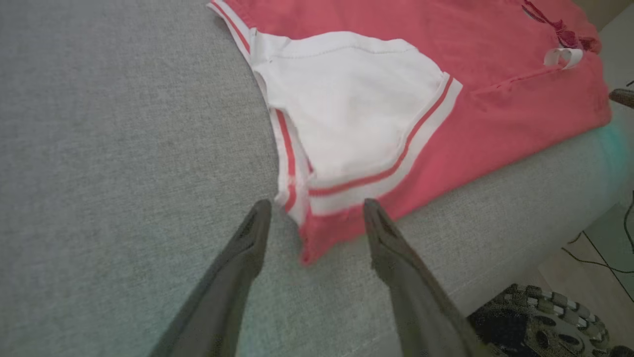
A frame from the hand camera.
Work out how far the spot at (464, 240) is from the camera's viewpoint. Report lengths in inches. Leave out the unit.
6.3
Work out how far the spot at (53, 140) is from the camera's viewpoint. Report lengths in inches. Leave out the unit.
4.2
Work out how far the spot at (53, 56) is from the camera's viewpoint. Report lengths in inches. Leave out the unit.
4.8
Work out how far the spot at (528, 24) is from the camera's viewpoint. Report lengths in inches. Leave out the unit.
12.0
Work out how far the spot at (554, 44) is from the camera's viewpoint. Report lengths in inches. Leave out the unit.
11.9
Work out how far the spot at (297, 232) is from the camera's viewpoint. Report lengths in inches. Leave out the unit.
4.9
